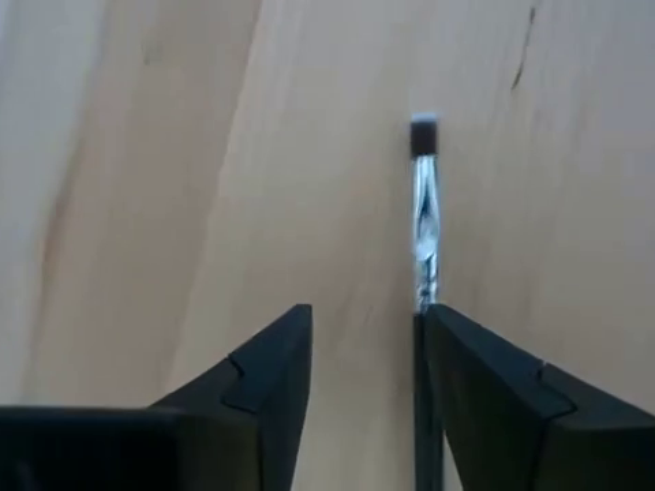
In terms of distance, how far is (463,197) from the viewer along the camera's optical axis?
12.0 centimetres

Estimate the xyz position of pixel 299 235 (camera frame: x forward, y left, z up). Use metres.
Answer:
(0.127, 0.008, 0.003)

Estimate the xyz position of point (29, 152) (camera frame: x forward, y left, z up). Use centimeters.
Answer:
(13.8, 9.4, 3.0)

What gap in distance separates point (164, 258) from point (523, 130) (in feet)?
0.354

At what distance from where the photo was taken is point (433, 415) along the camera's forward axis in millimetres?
119

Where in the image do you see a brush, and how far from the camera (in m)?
(423,205), 0.120 m

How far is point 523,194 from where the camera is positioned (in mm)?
118

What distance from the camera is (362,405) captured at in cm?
12.5

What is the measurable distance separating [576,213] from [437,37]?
60mm

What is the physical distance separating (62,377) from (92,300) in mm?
27

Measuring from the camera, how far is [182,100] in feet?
0.428

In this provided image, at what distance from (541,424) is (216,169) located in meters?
0.105

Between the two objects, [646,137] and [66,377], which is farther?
[66,377]

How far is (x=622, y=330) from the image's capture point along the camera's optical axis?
0.116 m

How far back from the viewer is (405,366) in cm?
12.3

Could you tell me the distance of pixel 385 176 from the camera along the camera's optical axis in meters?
0.123
